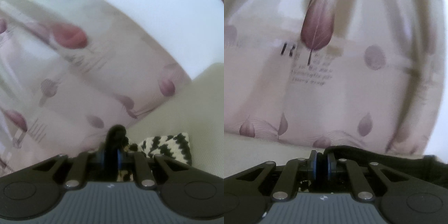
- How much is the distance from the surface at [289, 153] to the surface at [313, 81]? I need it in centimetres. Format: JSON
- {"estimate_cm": 22.0}
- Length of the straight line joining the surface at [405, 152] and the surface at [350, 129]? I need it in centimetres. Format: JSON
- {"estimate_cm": 30.4}
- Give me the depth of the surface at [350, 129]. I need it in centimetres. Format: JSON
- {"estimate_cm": 49.2}
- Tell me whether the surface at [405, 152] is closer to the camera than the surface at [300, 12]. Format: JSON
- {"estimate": false}
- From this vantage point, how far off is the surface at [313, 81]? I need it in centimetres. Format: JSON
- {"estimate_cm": 37.4}
